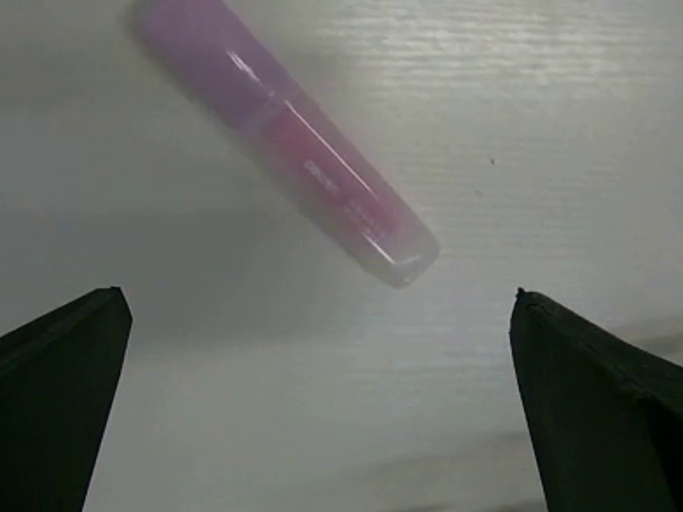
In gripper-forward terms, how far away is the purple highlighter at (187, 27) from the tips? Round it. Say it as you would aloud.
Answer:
ten centimetres
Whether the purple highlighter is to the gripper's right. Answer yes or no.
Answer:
no
